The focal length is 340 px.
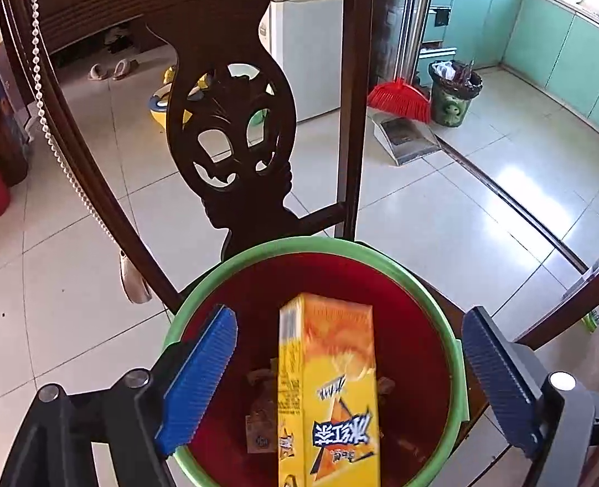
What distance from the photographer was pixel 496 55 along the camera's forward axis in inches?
76.95

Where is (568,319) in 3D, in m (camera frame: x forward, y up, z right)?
(0.602, -0.193, 0.619)

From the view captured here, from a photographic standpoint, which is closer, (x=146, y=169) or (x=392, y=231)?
(x=392, y=231)

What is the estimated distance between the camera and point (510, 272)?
1.036 m

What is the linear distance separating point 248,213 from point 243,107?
0.493 ft

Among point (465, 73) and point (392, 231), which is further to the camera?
point (465, 73)

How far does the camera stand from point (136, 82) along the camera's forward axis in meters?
1.931

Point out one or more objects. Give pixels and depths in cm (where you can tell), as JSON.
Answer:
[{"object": "red bin", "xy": [435, 321], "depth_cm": 26.4}, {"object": "pearl string", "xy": [37, 70]}, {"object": "yellow carton", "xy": [328, 403]}]

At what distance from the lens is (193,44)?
0.960ft

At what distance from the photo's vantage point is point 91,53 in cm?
245.0

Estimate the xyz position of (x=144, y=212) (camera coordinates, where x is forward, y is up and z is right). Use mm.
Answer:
(1249, 113, -620)

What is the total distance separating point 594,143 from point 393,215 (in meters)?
1.677

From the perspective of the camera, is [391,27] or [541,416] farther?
[391,27]

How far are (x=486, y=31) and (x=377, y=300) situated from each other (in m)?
2.321

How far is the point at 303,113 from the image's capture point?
151.6 centimetres

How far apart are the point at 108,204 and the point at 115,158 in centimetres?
138.3

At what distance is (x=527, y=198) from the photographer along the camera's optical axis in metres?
1.241

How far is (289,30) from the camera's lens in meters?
1.142
